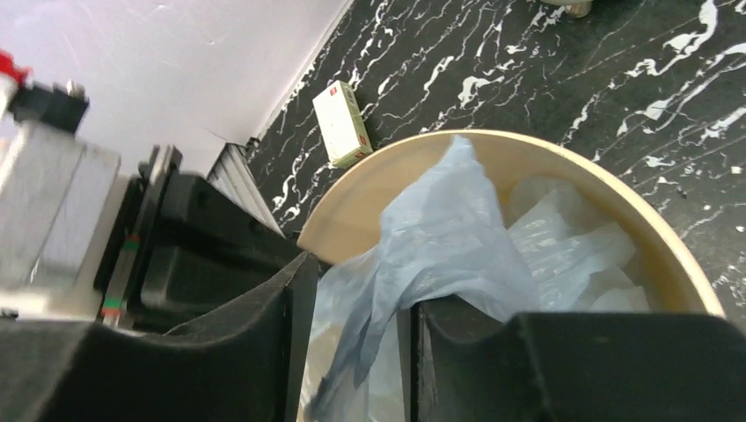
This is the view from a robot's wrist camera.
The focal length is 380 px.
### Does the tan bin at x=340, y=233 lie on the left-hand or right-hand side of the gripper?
Left, I think.

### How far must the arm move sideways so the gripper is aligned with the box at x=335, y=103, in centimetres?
Just about 4.1 centimetres to the left.

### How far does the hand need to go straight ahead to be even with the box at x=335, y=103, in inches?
Around 15.1 inches forward.

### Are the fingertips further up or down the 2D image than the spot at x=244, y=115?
The fingertips are further down in the 2D image.

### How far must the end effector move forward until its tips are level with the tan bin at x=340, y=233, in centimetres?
7.9 centimetres forward.

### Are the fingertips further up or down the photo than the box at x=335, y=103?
The fingertips are further down in the photo.

